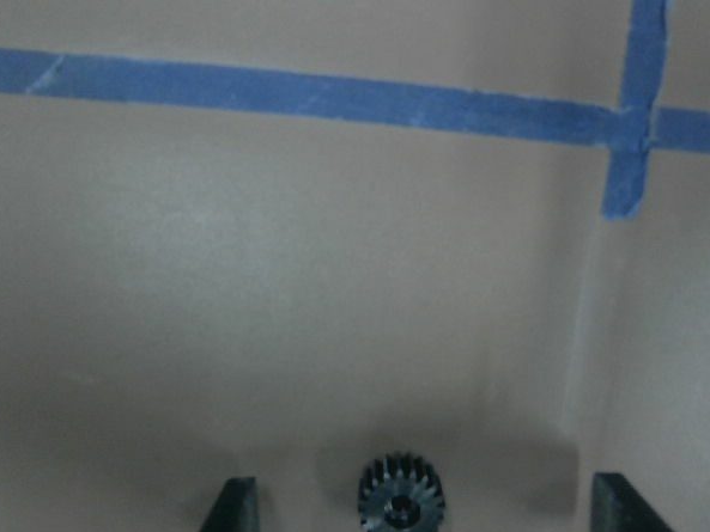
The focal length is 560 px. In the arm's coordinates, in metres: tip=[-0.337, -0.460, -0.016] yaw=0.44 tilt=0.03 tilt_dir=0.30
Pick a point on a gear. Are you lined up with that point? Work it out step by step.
Gear: at (402, 505)
Going straight down, the gripper lands at: (421, 487)
Gap right in the image ≈ -0.007 m
Gap up in the image ≈ 0.006 m, after correcting for the viewing angle (in raw pixels, the point is below the landing spot)
Image right, in the arm's axes = (cos(yaw), sin(yaw)) = (cos(0.44), sin(0.44)) = (0.905, 0.426)
Image up, in the arm's axes = (-sin(yaw), cos(yaw)) = (-0.426, 0.905)
Move = gap right × image right + gap up × image up = -0.007 × (0.905, 0.426) + 0.006 × (-0.426, 0.905) = (-0.009, 0.002) m
Goal = tip + move = (-0.337, -0.460) + (-0.009, 0.002) = (-0.346, -0.458) m
Length of the move = √((-0.009)² + 0.002²) = 0.009 m
Lined up (within 0.02 m)? 0.009 < 0.02, so yes
